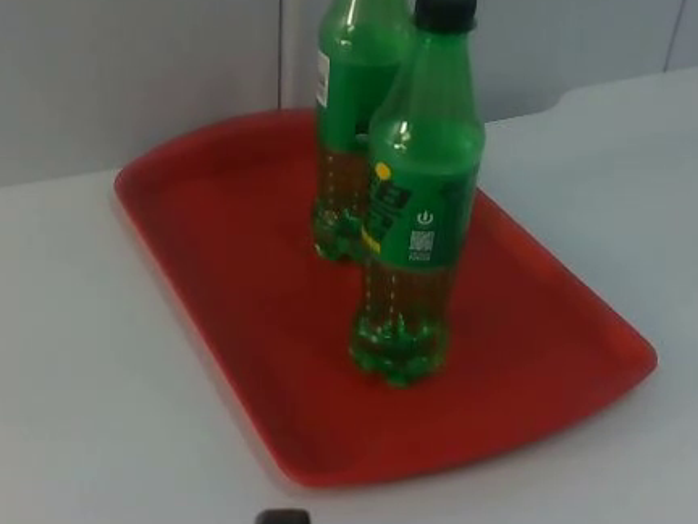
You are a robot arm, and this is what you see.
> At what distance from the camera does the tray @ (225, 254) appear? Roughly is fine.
Roughly 69 cm from the viewpoint.
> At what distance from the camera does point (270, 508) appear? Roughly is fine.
Roughly 52 cm from the viewpoint.
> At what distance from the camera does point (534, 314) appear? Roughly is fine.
Roughly 66 cm from the viewpoint.
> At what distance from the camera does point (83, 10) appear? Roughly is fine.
Roughly 69 cm from the viewpoint.
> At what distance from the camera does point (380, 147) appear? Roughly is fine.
Roughly 52 cm from the viewpoint.
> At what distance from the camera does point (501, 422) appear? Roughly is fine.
Roughly 58 cm from the viewpoint.
